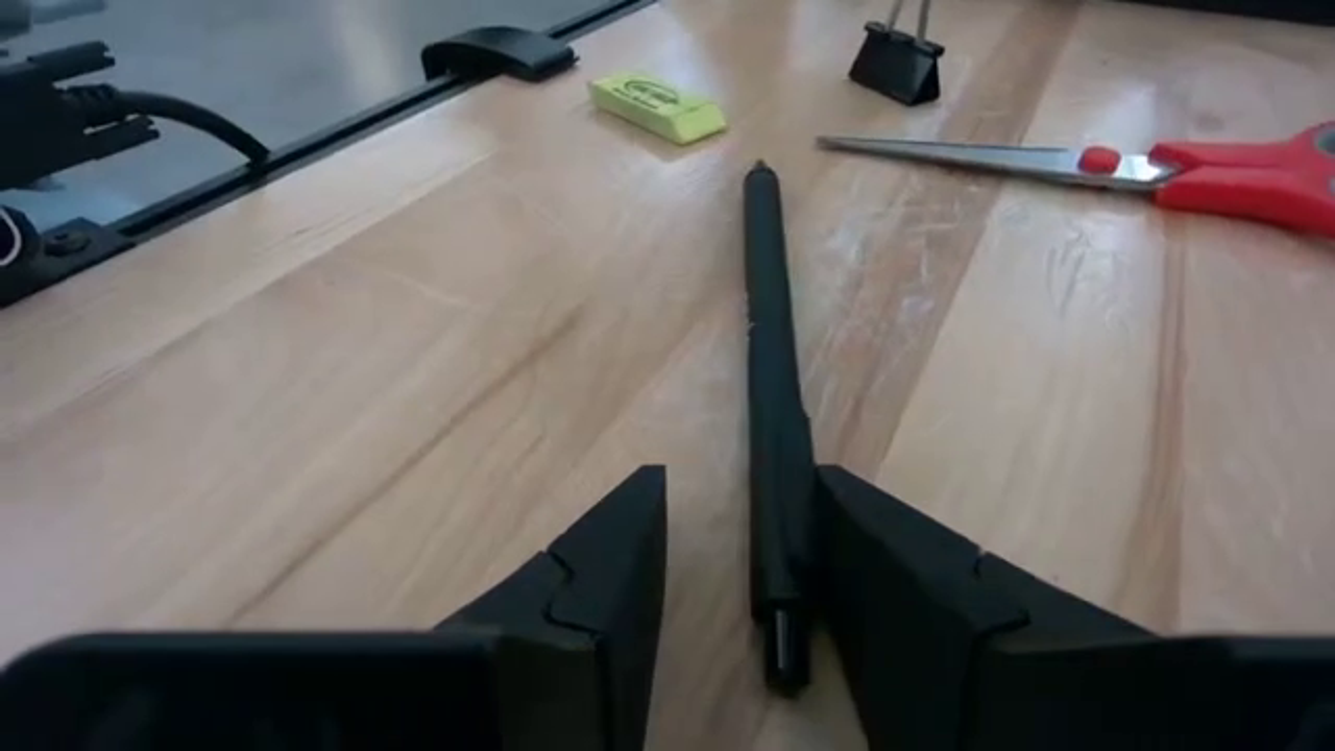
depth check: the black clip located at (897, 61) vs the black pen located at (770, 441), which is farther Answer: black clip
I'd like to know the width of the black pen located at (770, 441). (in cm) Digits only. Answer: 1.0
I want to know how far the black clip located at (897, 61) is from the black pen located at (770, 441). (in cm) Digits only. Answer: 18.5
